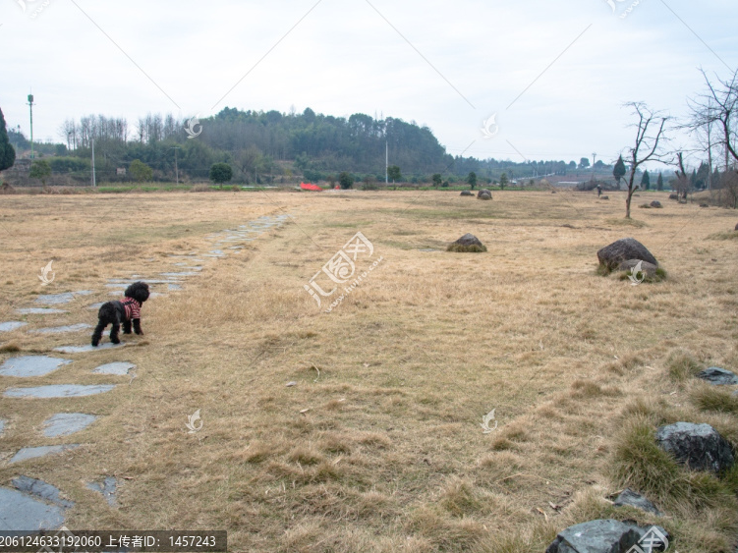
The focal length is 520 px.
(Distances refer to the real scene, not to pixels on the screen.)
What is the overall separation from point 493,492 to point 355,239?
41.8 ft

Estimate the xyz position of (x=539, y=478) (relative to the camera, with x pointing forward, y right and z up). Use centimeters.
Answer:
(316, 100, -120)

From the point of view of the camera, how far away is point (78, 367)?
15.4 feet

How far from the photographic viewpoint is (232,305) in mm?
7148

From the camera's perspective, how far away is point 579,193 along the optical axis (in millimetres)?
55307

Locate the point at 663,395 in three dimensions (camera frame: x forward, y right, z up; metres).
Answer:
(4.33, 2.36, -0.95)

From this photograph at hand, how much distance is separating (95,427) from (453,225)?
60.0 feet

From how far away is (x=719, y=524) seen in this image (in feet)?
9.27

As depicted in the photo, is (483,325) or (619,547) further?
(483,325)

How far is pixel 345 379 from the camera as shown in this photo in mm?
4680

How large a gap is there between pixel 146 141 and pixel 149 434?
52.4m

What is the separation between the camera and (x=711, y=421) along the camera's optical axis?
370 cm

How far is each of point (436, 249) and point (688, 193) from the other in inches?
1841

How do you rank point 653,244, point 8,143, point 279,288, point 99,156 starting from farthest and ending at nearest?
point 99,156
point 8,143
point 653,244
point 279,288

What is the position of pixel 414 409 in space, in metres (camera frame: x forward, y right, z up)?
(4.08, 0.34, -1.02)

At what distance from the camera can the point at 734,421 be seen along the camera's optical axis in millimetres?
3729

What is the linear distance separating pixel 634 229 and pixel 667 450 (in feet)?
65.4

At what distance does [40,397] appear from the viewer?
4.00m

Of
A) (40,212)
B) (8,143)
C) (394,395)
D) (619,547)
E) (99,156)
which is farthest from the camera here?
(99,156)

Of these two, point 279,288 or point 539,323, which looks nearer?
point 539,323

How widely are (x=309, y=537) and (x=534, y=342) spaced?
3.94 meters

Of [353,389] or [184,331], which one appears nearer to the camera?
[353,389]

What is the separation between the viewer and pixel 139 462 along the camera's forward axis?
3.13 metres
